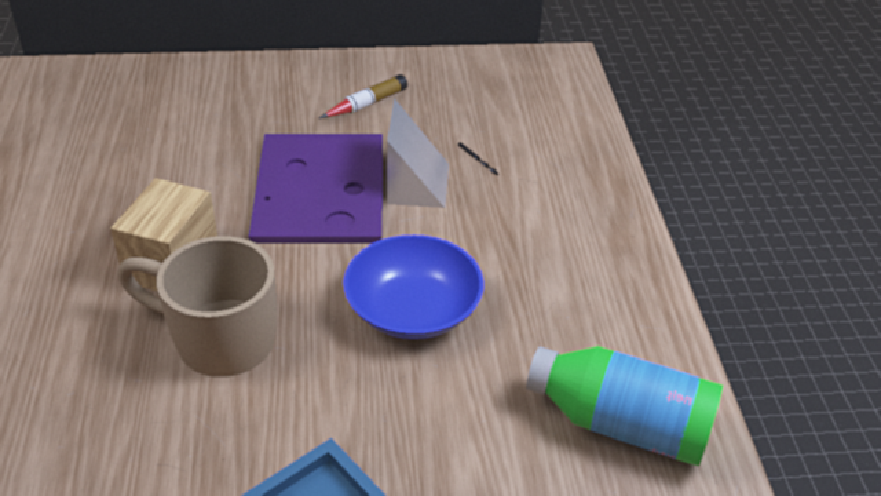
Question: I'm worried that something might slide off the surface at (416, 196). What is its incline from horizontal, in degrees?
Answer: 90

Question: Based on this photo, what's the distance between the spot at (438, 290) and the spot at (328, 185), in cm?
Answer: 14.8

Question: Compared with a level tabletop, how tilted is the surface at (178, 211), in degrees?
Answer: 0

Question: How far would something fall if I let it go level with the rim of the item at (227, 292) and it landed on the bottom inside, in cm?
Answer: 5.6

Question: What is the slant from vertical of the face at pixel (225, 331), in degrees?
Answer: 1

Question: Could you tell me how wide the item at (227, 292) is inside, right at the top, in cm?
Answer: 6.9

